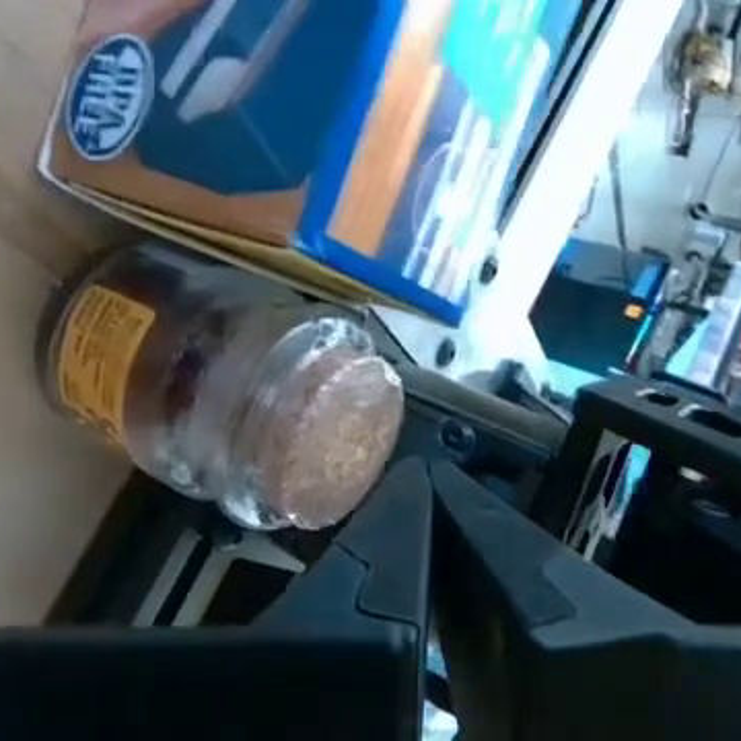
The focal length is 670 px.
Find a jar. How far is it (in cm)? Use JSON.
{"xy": [225, 377], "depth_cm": 10.0}
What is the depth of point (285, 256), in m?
0.091
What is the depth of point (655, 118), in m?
2.787
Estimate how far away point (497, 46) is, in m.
0.107
